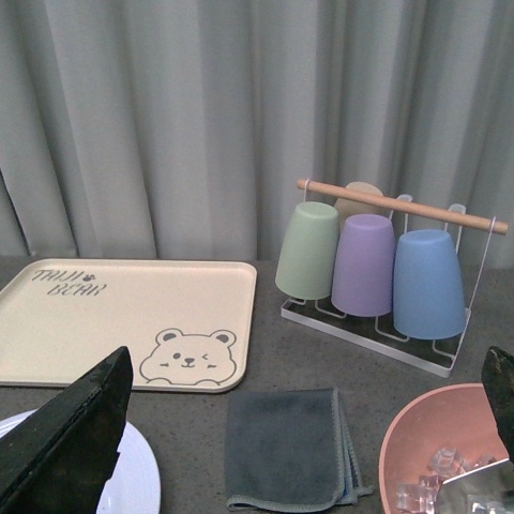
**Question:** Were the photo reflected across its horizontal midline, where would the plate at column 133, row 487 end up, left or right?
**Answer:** left

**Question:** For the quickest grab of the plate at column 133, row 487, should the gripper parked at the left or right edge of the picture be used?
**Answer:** left

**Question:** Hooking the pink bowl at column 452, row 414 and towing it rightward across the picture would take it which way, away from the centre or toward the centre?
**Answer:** away from the centre

